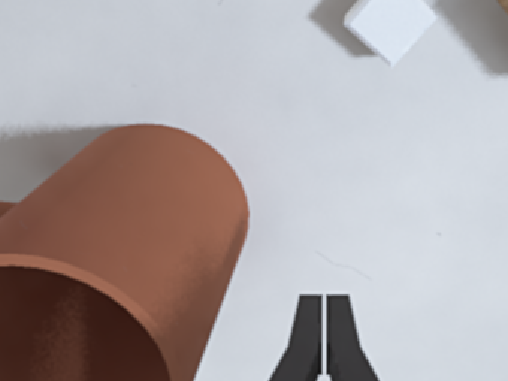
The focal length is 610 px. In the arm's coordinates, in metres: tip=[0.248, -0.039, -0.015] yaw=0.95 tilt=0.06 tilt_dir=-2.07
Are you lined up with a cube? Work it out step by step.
Cube: pixel (389, 18)
Going straight down, the gripper lands at: (334, 207)
Error right in the image ≈ 0.016 m
Error up in the image ≈ 0.072 m
Image right, in the arm's axes = (cos(yaw), sin(yaw)) = (cos(0.95), sin(0.95)) = (0.582, 0.813)
Image up, in the arm's axes = (-sin(yaw), cos(yaw)) = (-0.813, 0.582)
Move = error right × image right + error up × image up = 0.016 × (0.582, 0.813) + 0.072 × (-0.813, 0.582) = (-0.049, 0.055) m
Target = tip + move = (0.248, -0.039) + (-0.049, 0.055) = (0.199, 0.016) m
Distance to move = √((-0.049)² + 0.055²) = 0.074 m
Lined up (within 0.02 m)? 0.074 ≥ 0.02, so no
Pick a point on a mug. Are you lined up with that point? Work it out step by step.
Mug: pixel (54, 333)
Going straight down, the gripper lands at: (334, 207)
Error right in the image ≈ -0.090 m
Error up in the image ≈ -0.026 m
Image right, in the arm's axes = (cos(yaw), sin(yaw)) = (cos(0.95), sin(0.95)) = (0.582, 0.813)
Image up, in the arm's axes = (-sin(yaw), cos(yaw)) = (-0.813, 0.582)
Move = error right × image right + error up × image up = -0.090 × (0.582, 0.813) + (-0.026) × (-0.813, 0.582) = (-0.031, -0.088) m
Target = tip + move = (0.248, -0.039) + (-0.031, -0.088) = (0.217, -0.127) m
Distance to move = √((-0.031)² + (-0.088)²) = 0.093 m
Lined up (within 0.02 m)? 0.093 ≥ 0.02, so no
